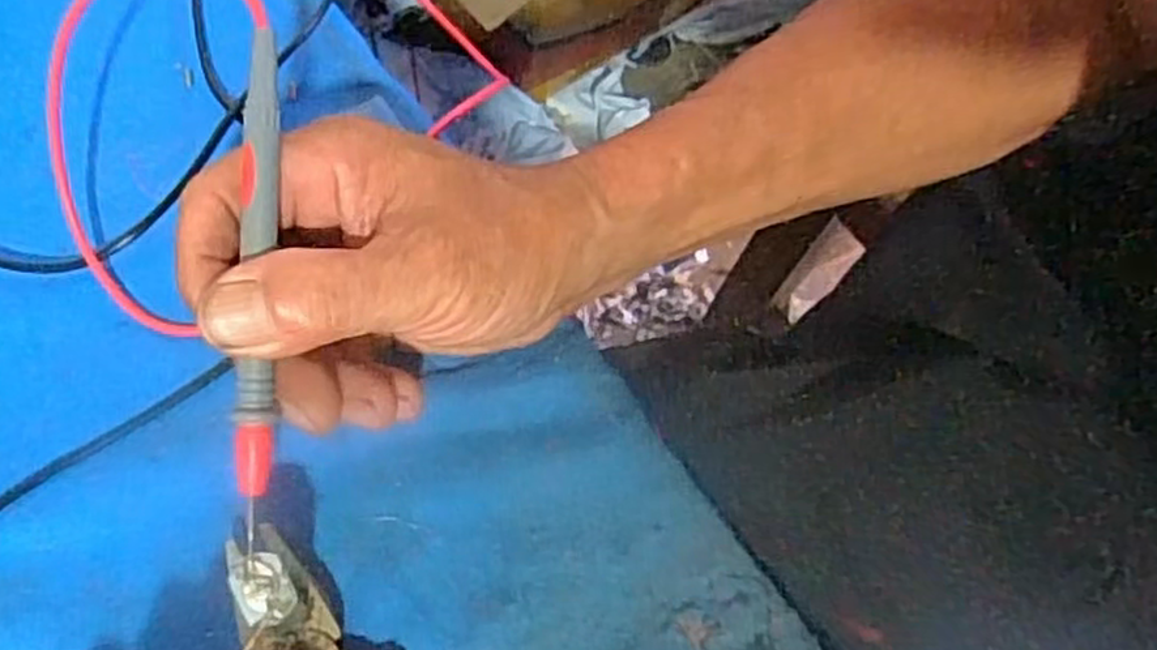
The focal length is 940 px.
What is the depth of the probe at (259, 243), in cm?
26.1
